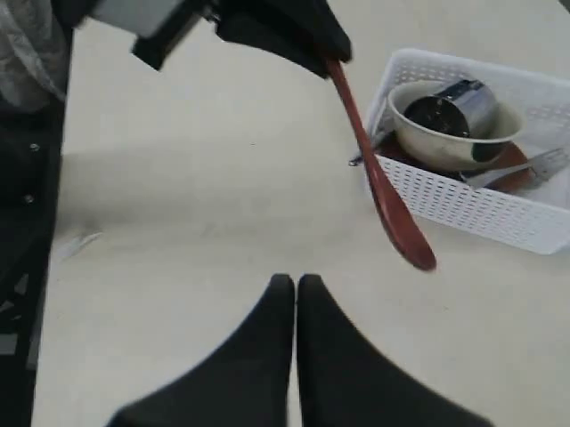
Operator: hey which is further back, the surface at <443, 37> or the surface at <514, 261>
Robot: The surface at <443, 37>.
Operator: Say the depth of the surface at <498, 326>. No need to be exact.
Robot: Approximately 34 cm.
Operator: Does the surface at <128, 68> lie beyond 87 cm of the camera? Return a boolean.
Robot: False
Operator: Between the surface at <443, 37> and the surface at <514, 261>, what's the distance? No need to be exact.
Robot: Approximately 34 cm.
Operator: depth of the surface at <419, 204>
No need to be exact.
Robot: Approximately 40 cm.
